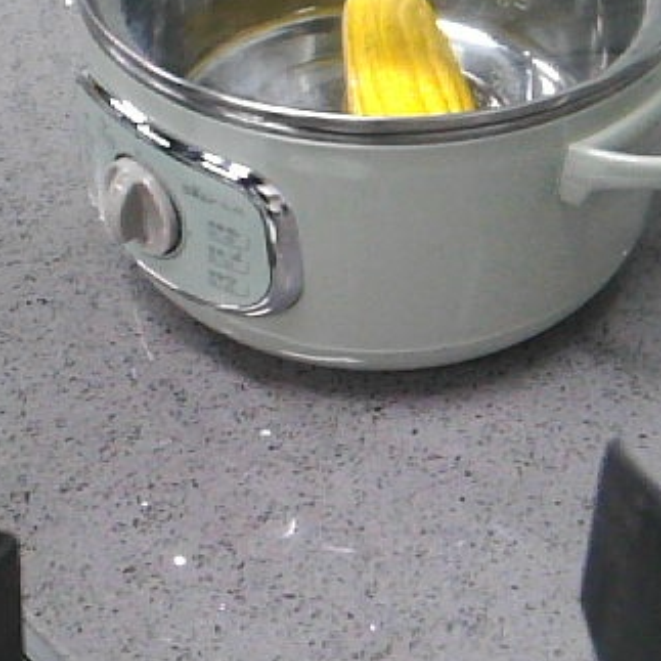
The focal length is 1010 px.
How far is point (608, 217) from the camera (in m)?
0.374
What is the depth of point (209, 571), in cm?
36.4
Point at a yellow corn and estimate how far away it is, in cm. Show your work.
Pixel: (402, 68)
Endpoints: (342, 42), (442, 36)
Size in the image = √((442 − 342)² + (42 − 36)²) = 100 px
True size ≈ 4.4 cm
Distance = focal length × true size ÷ size in the image = 1010 × 4.4 ÷ 100 = 44.4 cm
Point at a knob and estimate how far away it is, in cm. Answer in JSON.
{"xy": [140, 215], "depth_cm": 37.4}
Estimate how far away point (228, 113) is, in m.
0.330
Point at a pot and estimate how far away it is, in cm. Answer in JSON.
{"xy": [334, 238], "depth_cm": 34.4}
